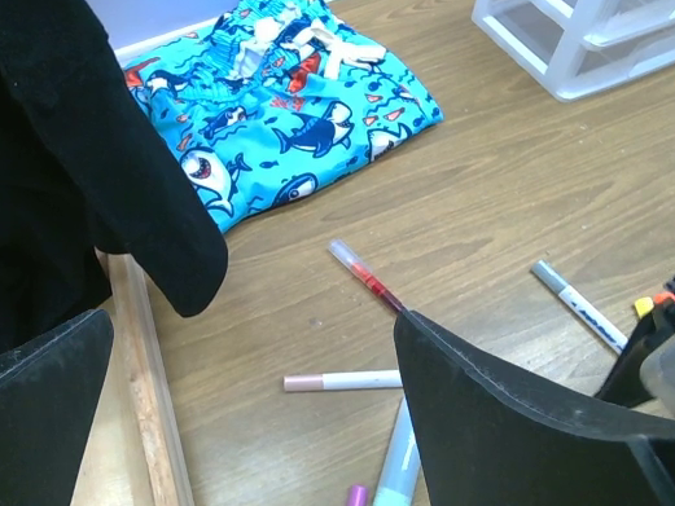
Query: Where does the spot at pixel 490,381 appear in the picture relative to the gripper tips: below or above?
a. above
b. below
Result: b
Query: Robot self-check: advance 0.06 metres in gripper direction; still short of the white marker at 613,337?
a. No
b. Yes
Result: b
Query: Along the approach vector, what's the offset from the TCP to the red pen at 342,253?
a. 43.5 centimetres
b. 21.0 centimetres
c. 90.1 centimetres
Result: b
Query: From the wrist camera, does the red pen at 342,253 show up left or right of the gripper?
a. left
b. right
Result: b
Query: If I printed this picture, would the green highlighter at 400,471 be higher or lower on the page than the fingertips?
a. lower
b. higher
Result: a
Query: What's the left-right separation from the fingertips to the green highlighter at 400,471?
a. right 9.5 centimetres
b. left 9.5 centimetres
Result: a
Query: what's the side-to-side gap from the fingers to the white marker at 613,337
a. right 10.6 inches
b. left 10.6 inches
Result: a
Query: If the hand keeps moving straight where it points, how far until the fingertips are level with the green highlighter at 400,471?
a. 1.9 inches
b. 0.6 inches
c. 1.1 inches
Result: c
